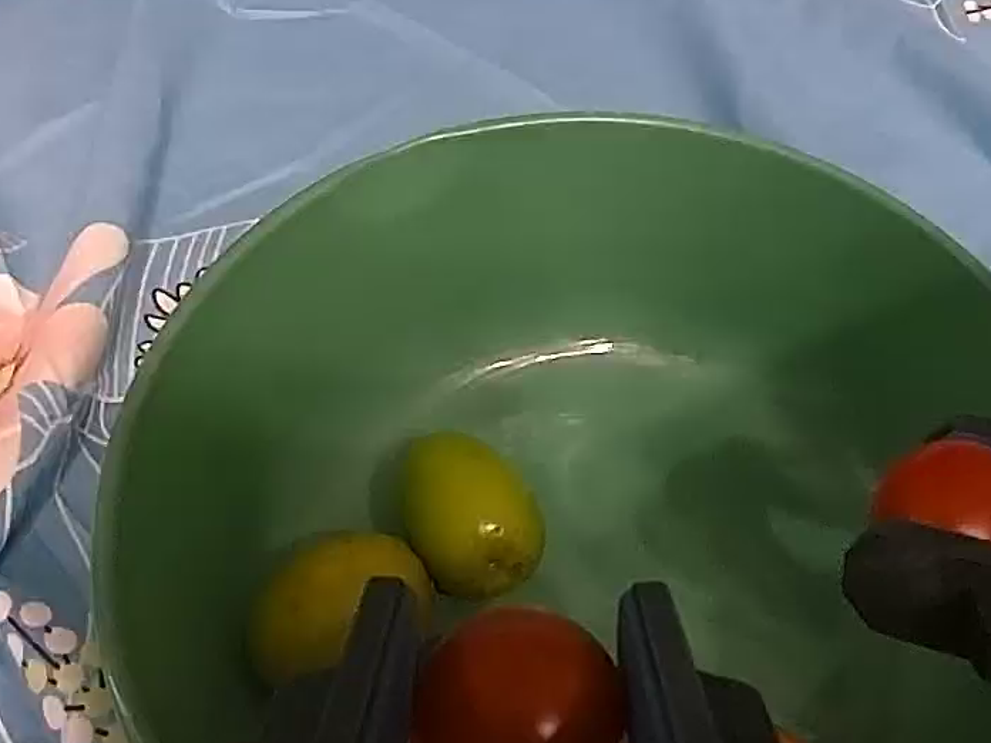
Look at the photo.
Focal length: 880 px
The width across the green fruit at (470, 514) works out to three centimetres.
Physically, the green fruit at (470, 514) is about four centimetres in length.
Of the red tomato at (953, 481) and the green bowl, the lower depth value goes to the red tomato.
